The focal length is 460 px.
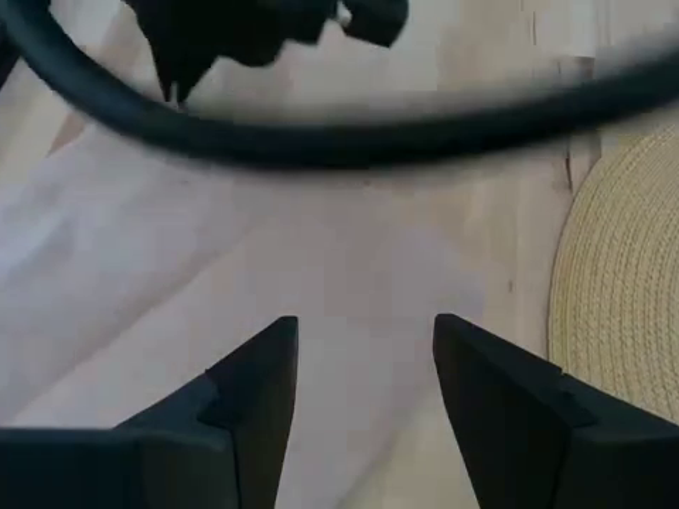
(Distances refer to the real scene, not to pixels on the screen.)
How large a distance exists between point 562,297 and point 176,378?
0.180 m

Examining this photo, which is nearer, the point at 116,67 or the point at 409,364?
the point at 409,364

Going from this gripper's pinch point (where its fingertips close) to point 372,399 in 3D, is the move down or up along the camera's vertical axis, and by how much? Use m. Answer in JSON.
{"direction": "down", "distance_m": 0.042}

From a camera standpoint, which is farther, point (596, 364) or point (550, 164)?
point (550, 164)

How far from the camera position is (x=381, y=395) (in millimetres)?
198

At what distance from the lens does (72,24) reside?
30.3 cm

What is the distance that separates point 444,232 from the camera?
0.229 m

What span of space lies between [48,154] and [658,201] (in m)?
0.330

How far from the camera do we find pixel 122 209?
241mm

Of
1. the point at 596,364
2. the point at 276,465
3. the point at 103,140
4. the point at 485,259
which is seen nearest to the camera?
the point at 276,465

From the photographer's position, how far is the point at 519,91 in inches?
10.39

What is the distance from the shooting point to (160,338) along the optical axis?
0.694ft

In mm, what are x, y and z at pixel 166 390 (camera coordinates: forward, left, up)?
(202, 78, -61)

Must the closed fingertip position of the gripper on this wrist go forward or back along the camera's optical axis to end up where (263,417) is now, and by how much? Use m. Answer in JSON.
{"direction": "back", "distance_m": 0.039}

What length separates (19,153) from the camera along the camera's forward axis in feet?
0.853

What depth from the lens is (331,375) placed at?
0.202 m

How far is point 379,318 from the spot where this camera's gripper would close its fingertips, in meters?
0.103

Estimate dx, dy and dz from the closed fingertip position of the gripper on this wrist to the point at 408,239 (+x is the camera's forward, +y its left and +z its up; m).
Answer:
(0.119, -0.027, 0.027)

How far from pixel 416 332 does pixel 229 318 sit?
0.285 ft

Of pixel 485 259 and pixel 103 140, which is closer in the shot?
pixel 485 259

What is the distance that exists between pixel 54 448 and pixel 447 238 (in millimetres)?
209

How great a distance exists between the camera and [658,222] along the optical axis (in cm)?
22.6

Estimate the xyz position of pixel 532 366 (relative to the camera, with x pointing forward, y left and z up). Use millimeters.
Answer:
(78, -33, -19)

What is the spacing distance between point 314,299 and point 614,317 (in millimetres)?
136

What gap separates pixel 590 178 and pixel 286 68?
0.598 ft

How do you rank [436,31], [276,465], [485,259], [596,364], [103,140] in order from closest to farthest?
1. [276,465]
2. [596,364]
3. [485,259]
4. [103,140]
5. [436,31]

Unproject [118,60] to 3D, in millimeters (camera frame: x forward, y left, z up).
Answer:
(287, 141, 124)
